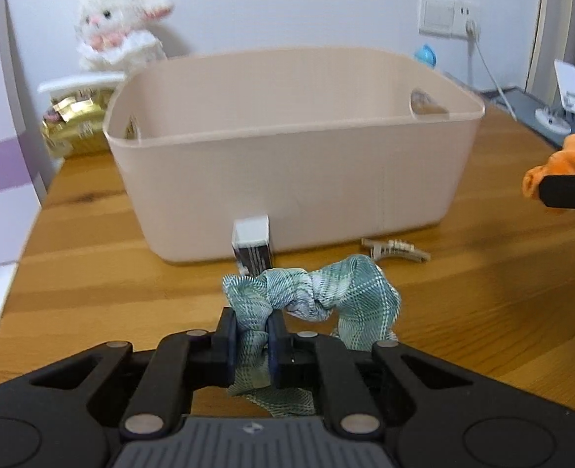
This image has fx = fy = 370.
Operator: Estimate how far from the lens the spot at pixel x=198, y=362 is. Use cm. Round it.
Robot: Approximately 10 centimetres
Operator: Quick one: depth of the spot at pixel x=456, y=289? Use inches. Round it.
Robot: Approximately 10 inches
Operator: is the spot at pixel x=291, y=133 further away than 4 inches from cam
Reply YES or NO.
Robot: YES
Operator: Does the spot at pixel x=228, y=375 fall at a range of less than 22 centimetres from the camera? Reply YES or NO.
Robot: YES
